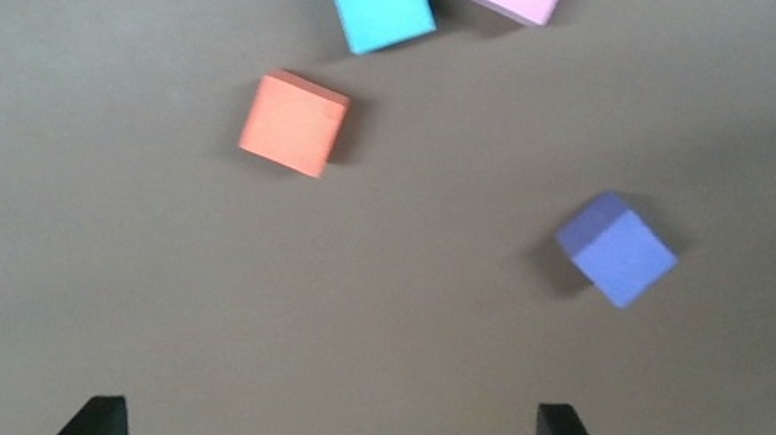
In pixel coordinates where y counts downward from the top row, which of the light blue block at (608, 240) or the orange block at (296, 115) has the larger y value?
the light blue block
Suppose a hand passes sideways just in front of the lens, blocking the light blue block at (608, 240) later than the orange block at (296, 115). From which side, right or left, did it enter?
left
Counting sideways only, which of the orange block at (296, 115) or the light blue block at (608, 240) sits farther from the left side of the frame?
the light blue block
